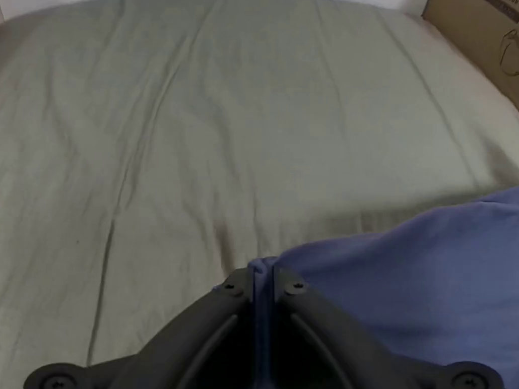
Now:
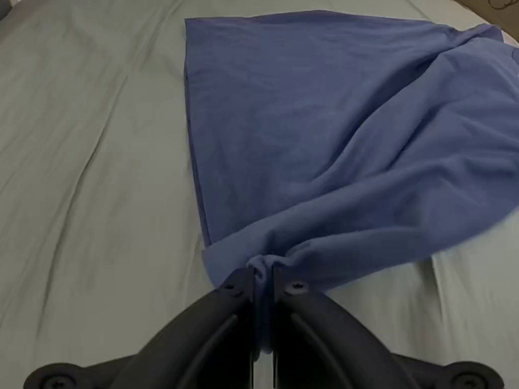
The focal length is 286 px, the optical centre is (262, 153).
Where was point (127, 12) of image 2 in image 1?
[112, 88]
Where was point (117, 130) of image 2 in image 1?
[113, 303]
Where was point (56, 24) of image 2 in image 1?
[36, 88]
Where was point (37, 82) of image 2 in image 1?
[20, 197]
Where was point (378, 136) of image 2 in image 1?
hidden
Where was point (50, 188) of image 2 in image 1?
[63, 357]
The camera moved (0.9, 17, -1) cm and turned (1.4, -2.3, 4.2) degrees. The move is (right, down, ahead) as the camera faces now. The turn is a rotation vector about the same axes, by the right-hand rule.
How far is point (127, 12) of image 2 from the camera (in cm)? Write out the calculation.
Same point in image 1: (112, 88)
Lens distortion: too large to triangulate
Depth by eye ~ 42.9 cm
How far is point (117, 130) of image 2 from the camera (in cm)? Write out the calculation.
Same point in image 1: (113, 303)
Lens distortion: too large to triangulate
Depth by eye ~ 22.6 cm
